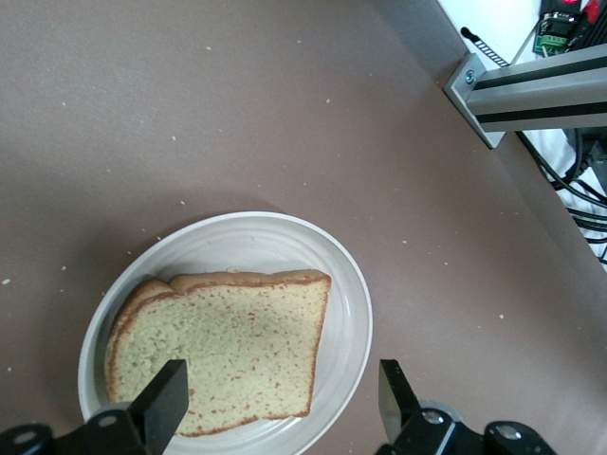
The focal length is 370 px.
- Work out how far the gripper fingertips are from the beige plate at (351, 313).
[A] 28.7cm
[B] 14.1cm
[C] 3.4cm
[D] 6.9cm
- B
